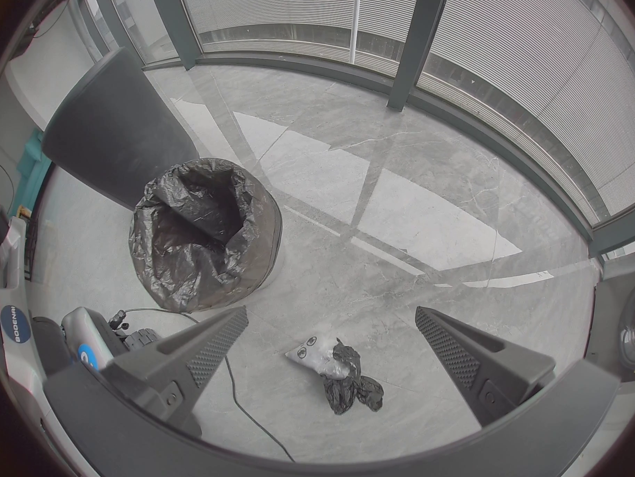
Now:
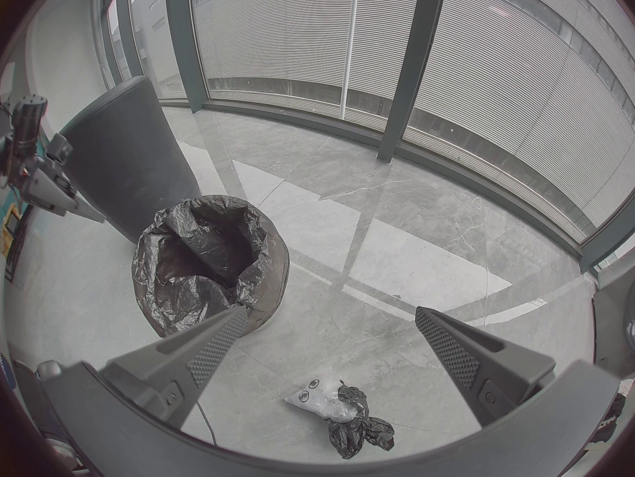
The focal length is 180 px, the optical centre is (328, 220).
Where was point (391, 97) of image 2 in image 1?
[403, 41]
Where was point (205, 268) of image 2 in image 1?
[201, 233]
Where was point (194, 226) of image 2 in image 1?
[184, 194]
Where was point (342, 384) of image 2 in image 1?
[338, 342]
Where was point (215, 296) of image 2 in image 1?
[205, 265]
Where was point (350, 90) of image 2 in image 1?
[360, 32]
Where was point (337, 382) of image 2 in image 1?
[333, 340]
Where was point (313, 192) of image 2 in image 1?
[315, 144]
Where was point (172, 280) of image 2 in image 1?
[170, 249]
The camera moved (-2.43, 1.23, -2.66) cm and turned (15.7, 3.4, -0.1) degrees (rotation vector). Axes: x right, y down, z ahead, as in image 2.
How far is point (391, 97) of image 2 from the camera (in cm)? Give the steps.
Match in image 1: (403, 41)
Lens distortion: too large to triangulate
Depth by eye: about 69.8 cm
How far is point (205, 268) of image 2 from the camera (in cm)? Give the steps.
Match in image 1: (201, 233)
Lens distortion: too large to triangulate
Depth by eye: about 29.3 cm
